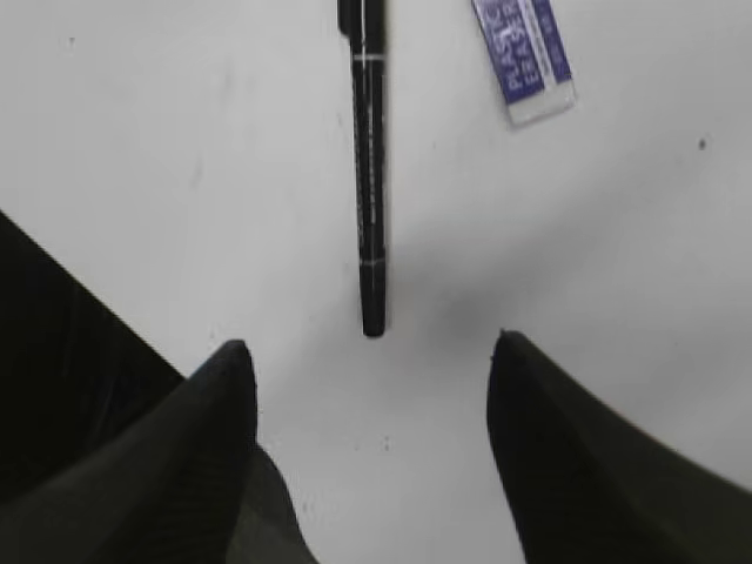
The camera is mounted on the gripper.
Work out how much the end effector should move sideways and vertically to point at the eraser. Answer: Right: 4.4 cm; up: 5.9 cm
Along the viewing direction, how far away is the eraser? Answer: ~16.1 cm
